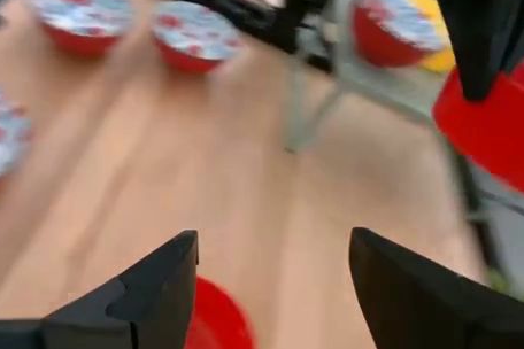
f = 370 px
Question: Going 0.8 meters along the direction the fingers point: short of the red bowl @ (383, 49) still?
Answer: no

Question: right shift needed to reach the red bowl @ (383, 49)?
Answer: yes

